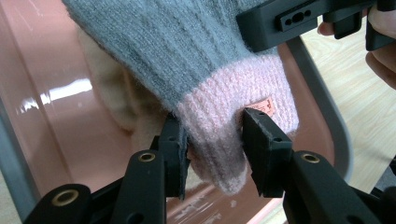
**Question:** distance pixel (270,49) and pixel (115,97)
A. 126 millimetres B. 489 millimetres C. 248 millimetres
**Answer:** A

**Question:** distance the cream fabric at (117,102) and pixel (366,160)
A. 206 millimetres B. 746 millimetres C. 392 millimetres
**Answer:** C

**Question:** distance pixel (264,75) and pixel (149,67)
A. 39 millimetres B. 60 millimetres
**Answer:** B

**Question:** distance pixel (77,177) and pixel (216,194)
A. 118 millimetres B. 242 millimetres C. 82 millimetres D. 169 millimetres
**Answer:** A

